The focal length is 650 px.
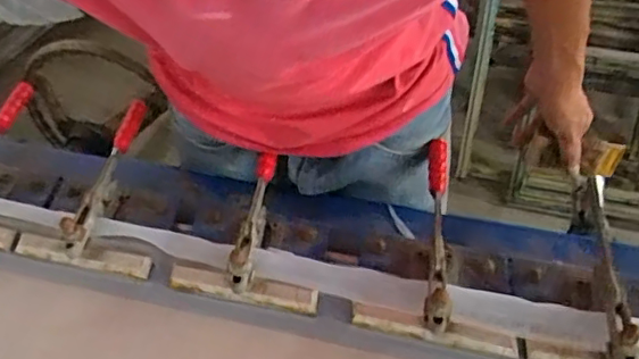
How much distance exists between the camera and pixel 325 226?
0.686m

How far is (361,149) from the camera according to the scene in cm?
66.8

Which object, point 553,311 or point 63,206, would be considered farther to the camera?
point 63,206

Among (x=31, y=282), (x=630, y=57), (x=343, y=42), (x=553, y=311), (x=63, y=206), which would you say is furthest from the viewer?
(x=630, y=57)

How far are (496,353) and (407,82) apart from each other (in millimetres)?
256

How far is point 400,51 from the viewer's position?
1.815ft

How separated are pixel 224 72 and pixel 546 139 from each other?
16.53 inches

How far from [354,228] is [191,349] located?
0.685ft

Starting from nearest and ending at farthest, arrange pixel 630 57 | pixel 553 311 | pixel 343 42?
pixel 343 42
pixel 553 311
pixel 630 57

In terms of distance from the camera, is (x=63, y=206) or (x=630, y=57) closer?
(x=63, y=206)

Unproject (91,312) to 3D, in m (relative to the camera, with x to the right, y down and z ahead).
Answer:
(-0.217, 0.127, 0.617)

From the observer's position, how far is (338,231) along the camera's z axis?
68.9 cm

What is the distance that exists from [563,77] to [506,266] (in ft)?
0.676

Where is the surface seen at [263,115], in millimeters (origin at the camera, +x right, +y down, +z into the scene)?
(-55, -63, 634)

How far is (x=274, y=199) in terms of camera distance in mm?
710

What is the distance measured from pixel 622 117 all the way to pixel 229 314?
1.342 meters

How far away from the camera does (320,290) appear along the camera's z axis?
2.009 ft

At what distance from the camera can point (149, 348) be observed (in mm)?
591

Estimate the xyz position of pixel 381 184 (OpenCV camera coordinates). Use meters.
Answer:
(0.067, 0.006, 0.705)

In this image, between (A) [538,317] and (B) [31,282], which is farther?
(B) [31,282]

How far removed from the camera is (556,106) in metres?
0.686

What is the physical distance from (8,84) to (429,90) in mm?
1703

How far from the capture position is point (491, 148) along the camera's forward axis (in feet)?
5.306
